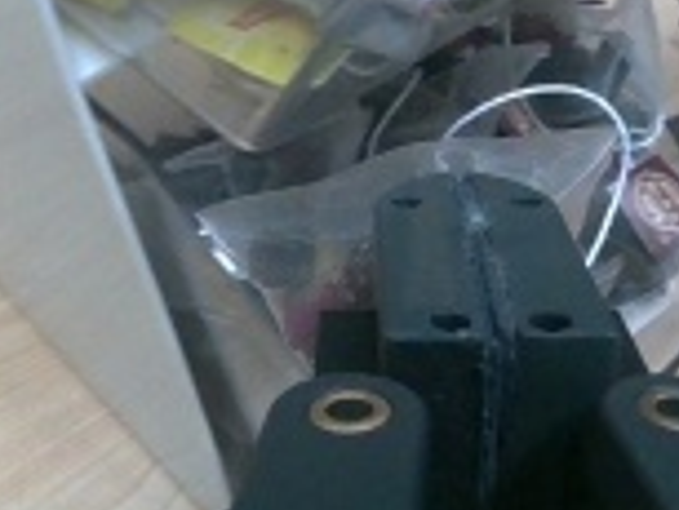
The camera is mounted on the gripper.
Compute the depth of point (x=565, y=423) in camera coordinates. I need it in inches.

3.2 inches

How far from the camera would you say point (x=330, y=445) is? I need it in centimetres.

7.0 centimetres

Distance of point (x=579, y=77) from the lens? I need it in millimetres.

214 millimetres

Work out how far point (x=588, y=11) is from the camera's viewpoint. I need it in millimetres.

219 millimetres

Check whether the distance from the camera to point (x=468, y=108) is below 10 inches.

Yep

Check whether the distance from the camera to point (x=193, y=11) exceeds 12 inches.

Nope

